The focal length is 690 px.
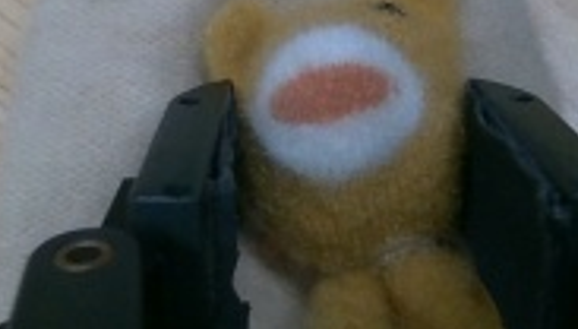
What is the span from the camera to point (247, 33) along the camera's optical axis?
3.65 inches

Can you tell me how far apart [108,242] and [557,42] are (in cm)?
9.5

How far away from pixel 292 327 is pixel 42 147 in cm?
5.3

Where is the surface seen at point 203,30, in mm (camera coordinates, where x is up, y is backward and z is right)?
(19, -98, -12)

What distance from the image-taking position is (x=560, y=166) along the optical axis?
0.072 meters

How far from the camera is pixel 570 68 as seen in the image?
12.7 centimetres

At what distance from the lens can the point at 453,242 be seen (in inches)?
3.59

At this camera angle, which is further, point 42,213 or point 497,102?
point 42,213

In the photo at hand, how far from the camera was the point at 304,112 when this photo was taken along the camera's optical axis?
0.085 metres

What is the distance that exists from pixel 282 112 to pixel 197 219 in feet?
0.074

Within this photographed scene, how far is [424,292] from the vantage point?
0.088m

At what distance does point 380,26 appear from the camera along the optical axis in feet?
0.288

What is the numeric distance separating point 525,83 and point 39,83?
84 millimetres

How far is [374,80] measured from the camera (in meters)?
0.085

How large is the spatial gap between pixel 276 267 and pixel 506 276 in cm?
3.0

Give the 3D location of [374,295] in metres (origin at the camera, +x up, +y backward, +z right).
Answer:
(-0.016, -0.090, 0.011)

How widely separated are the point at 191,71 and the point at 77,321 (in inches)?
1.82

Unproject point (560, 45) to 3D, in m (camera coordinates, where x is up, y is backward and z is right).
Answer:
(0.022, -0.127, 0.051)

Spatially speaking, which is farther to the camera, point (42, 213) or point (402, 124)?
point (42, 213)

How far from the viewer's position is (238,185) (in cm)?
9.1

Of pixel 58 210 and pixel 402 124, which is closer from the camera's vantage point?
pixel 402 124
